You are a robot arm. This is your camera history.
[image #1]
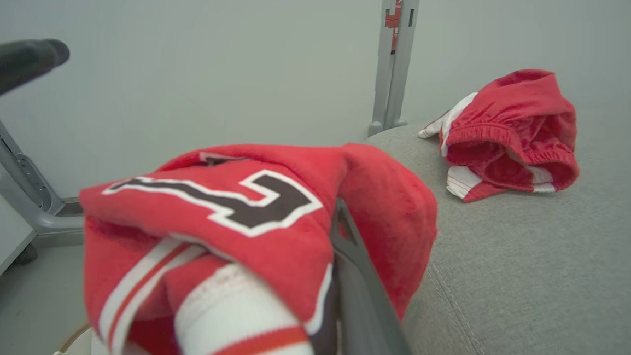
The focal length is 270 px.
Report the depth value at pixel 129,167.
722 mm.
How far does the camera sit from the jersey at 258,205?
72 mm.
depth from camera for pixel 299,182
85 mm.
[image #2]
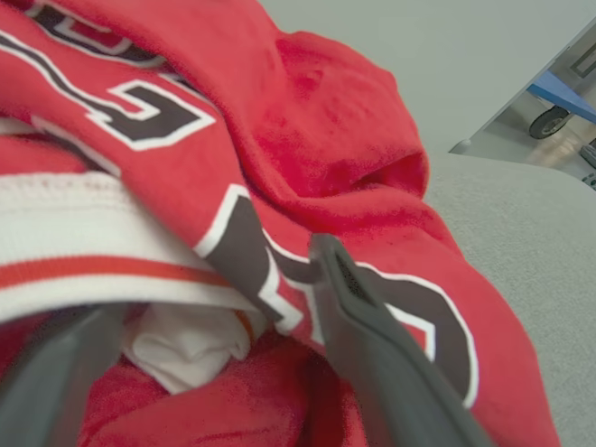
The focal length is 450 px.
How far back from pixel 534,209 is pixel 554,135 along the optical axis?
2371 mm.
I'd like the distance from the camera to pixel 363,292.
94 mm.
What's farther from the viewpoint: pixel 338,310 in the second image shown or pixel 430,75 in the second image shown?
Pixel 430,75 in the second image shown.
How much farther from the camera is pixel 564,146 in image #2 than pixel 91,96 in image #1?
2225 mm.
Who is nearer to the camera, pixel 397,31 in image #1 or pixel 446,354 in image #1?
Pixel 446,354 in image #1.
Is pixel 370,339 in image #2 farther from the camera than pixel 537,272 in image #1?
Nope.
